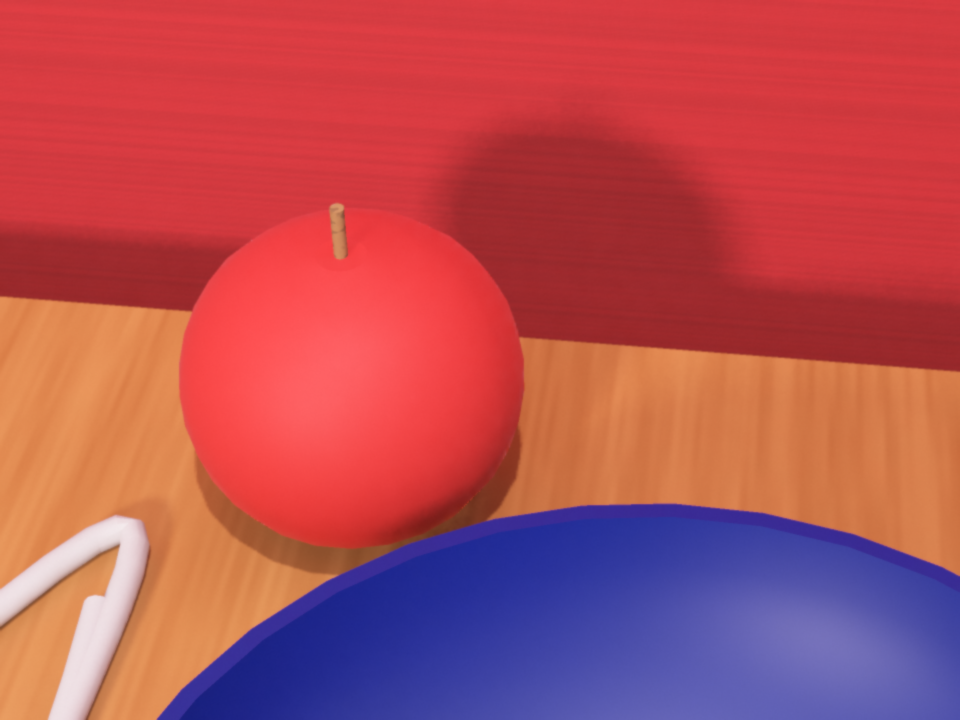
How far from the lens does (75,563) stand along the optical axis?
0.346 metres

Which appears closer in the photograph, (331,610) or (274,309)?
(331,610)

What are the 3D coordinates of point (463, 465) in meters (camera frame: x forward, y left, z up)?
(0.326, 0.003, -0.018)

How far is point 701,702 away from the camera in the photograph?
306mm

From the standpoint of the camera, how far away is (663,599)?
0.307m

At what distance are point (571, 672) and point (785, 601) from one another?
0.037 meters

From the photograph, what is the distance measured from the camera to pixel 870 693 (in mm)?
299

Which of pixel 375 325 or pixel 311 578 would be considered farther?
pixel 311 578

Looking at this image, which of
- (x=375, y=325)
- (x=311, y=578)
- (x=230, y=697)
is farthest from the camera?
(x=311, y=578)

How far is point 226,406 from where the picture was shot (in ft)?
1.051

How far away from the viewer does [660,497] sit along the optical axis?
360mm

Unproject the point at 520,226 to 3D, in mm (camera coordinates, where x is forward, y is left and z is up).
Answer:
(446, -10, 32)

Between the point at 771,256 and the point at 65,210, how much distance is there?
0.566 feet

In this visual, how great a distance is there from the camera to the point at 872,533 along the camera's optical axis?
35.2 centimetres

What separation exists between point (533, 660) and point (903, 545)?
0.273ft

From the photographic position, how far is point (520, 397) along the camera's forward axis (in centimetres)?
34.0

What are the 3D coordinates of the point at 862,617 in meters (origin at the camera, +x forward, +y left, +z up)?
(0.300, -0.061, -0.041)

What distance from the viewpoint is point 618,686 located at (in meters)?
0.307

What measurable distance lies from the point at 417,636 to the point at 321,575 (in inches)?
1.97

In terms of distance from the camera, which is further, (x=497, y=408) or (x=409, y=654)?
(x=497, y=408)

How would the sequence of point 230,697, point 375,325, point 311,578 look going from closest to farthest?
1. point 230,697
2. point 375,325
3. point 311,578

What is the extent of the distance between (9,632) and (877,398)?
17.4 cm

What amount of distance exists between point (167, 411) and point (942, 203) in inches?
7.06
